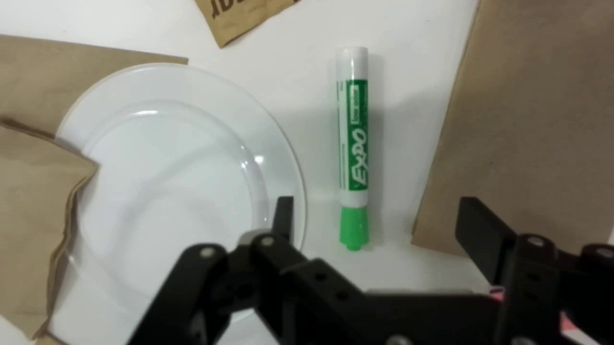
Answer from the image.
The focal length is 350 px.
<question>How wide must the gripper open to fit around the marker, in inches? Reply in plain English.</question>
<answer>Edge to edge, the marker spans 0.7 inches.</answer>
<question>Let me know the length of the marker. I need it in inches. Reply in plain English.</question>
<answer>At full length, the marker measures close to 4.7 inches.</answer>
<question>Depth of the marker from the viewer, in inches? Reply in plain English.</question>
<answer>Along the camera's viewing axis, the marker is 7.9 inches out.</answer>
